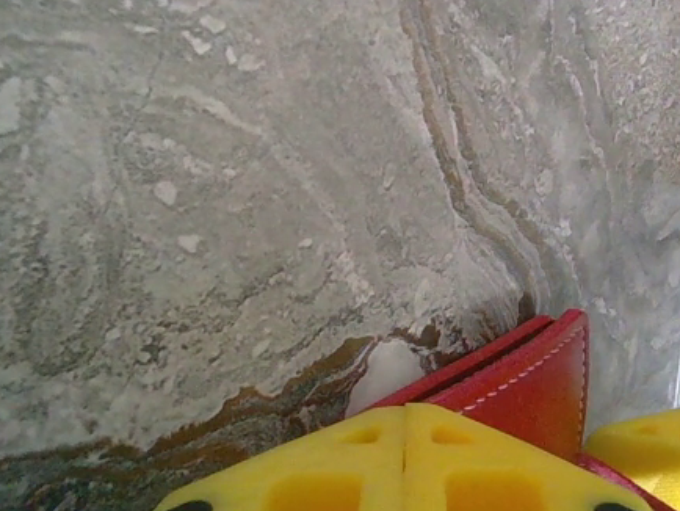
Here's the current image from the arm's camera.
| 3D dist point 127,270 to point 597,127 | 10.7 cm. |
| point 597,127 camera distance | 13.3 cm. |
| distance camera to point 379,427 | 8.3 cm. |
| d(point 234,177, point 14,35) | 2.8 cm. |
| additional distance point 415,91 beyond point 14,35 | 3.6 cm. |
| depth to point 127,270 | 7.1 cm. |
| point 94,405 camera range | 7.3 cm. |
